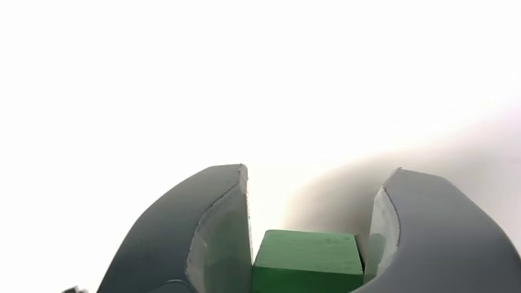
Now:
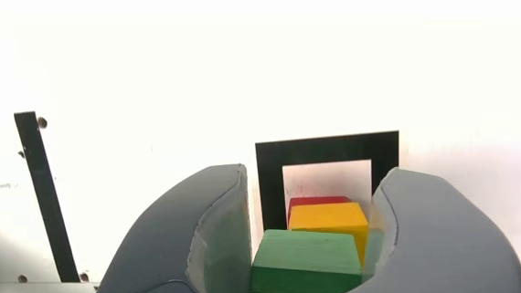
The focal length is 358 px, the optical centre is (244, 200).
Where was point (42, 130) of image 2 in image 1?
out of view
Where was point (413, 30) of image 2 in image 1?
[337, 163]
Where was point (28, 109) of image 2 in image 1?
[70, 286]
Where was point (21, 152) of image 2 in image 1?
out of view
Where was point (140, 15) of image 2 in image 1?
[135, 202]
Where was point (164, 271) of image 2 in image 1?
on the gripper
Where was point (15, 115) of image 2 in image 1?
out of view
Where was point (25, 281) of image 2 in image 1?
out of view
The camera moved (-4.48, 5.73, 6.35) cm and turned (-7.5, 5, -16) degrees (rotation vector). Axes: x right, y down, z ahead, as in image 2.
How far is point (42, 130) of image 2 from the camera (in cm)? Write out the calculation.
In image 1: out of view, so can't triangulate
Estimated depth ≈ 28.1 cm
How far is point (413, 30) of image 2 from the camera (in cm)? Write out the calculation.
In image 1: (337, 163)
Lens distortion: small
Corrected for the turn = (337, 163) rotated by (7.5, -5, 16) degrees = (319, 140)
Parallax in y = 140 − 30 = 110 px
Pixels from centre = 140 − 200 = -60 px
Depth = (focal length × move down − pixels from centre × move ahead) ÷ parallax = (358 × 5.73 − (-60) × 6.35) ÷ 110 = (2051.34 − (-381)) ÷ 110 = 2432.34 ÷ 110 = 22.1 cm
